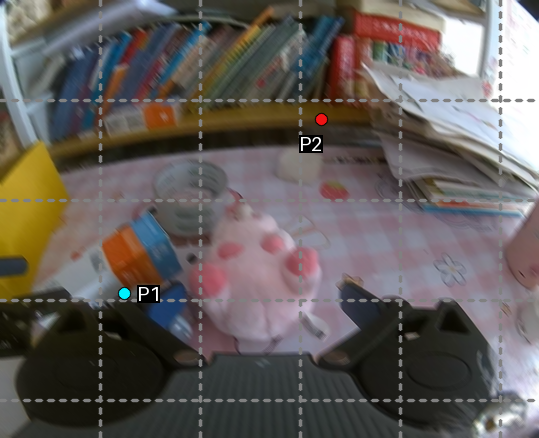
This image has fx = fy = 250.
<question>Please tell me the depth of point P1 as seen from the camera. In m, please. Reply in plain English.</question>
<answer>Approximately 0.191 m.</answer>
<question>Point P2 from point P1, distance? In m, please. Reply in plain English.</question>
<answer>Somewhere around 0.388 m.</answer>
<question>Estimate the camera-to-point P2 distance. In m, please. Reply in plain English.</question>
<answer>About 0.397 m.</answer>
